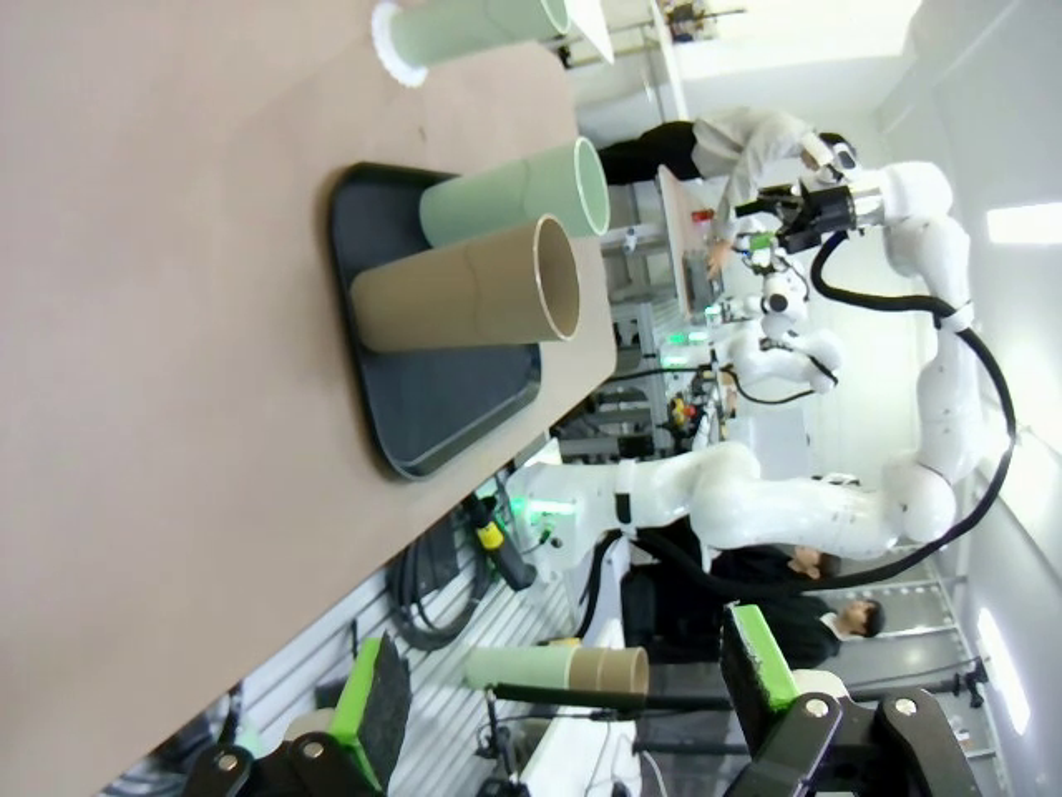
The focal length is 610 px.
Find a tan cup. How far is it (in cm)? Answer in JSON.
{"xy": [500, 289], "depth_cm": 37.5}
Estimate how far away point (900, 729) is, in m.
0.07
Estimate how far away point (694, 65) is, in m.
3.57
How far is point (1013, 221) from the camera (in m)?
2.47
